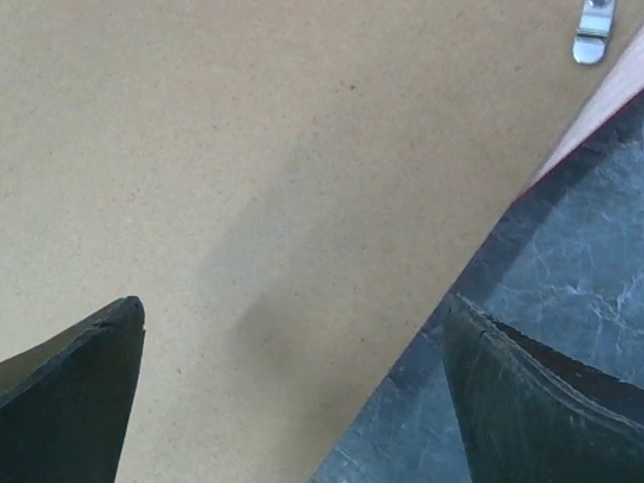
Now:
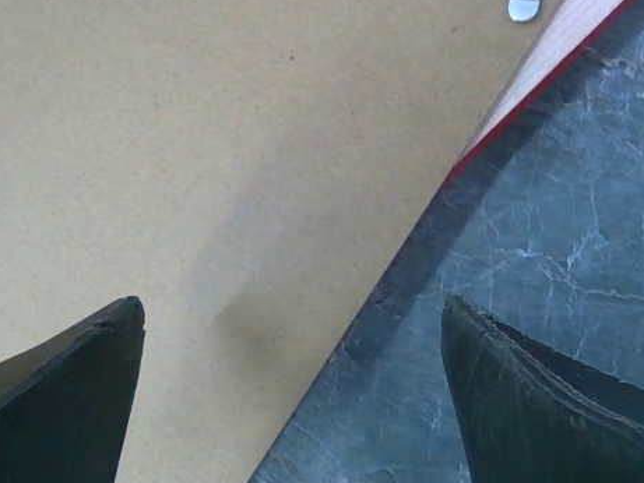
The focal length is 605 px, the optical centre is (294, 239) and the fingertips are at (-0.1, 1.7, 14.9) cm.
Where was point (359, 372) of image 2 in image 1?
[402, 399]
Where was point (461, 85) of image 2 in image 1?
[522, 124]
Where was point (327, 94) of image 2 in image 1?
[387, 125]
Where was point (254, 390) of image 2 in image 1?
[301, 414]
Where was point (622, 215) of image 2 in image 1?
out of view
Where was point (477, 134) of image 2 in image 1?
[537, 172]
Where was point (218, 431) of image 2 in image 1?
[264, 453]
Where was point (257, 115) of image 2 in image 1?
[316, 142]
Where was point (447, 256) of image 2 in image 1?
[496, 289]
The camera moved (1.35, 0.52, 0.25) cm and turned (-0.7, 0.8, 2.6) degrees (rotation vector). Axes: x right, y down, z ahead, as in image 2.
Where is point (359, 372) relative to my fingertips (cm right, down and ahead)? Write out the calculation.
Same point in image 1: (402, 399)
Lens distortion: small
Without the rotation = (402, 399) rotated by (0.7, -0.8, -2.6) degrees = (400, 386)
Disparity in x = 400 - 359 = 41 px
Pixels from centre = 400 - 294 = 106 px
Depth = (focal length * move right - pixels from centre * move ahead) / disparity = (605 * 1.35 - 106 * 0.25) / 41 = (816.75 - 26.5) / 41 = 790.25 / 41 = 19.3 cm
Right of the camera = (x - centre x) * depth / focal length = (359 - 294) * 19.3 / 605 = 2.1 cm
Down from the camera = (y - centre y) * depth / focal length = (372 - 239) * 19.3 / 605 = 4.2 cm
Offset = (right, down, depth) - fingertips = (2.1, 4.2, 19.3) - (-0.1, 1.7, 14.9) = (2.2, 2.5, 4.4) cm
Between the fingers? no
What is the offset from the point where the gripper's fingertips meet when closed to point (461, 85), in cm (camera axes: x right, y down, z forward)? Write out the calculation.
Same point in image 1: (522, 124)
Lens distortion: small
Without the rotation = (522, 124) rotated by (0.7, -0.8, -2.6) degrees = (507, 107)
Disparity in x = 507 - 461 = 46 px
Pixels from centre = 507 - 294 = 213 px
Depth = (focal length * move right - pixels from centre * move ahead) / disparity = (605 * 1.35 - 213 * 0.25) / 46 = (816.75 - 53.25) / 46 = 763.5 / 46 = 16.6 cm
Right of the camera = (x - centre x) * depth / focal length = (461 - 294) * 16.6 / 605 = 4.6 cm
Down from the camera = (y - centre y) * depth / focal length = (85 - 239) * 16.6 / 605 = -4.2 cm
Offset = (right, down, depth) - fingertips = (4.6, -4.2, 16.6) - (-0.1, 1.7, 14.9) = (4.7, -5.9, 1.7) cm
Between the fingers? no
